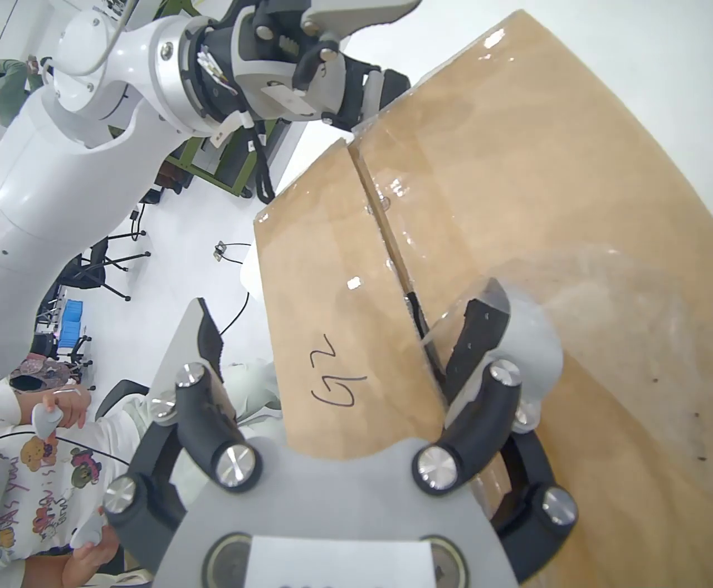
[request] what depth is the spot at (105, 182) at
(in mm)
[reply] About 206 mm.
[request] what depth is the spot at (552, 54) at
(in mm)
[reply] About 117 mm.
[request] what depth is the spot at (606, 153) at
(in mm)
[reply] About 102 mm.
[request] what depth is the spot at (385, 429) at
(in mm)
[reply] About 139 mm.
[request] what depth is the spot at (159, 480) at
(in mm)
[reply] About 65 mm.
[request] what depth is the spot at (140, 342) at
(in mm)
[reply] About 2234 mm.
